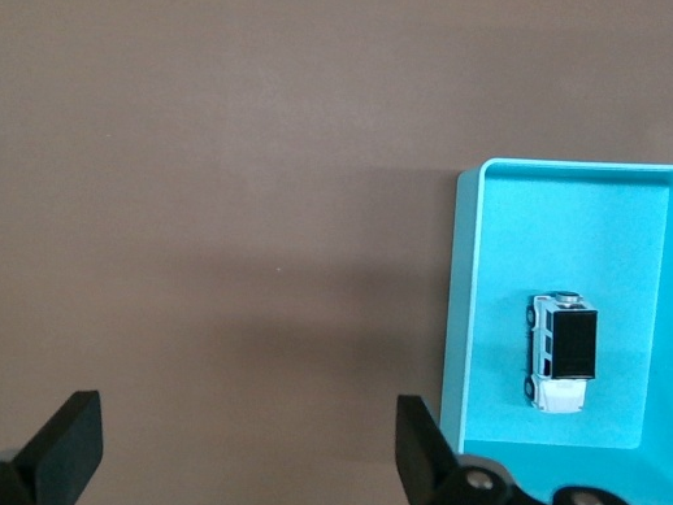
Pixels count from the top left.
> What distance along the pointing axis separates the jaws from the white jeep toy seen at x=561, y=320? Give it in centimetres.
32.2
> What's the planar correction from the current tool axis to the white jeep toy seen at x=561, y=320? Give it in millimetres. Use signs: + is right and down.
(287, 72)
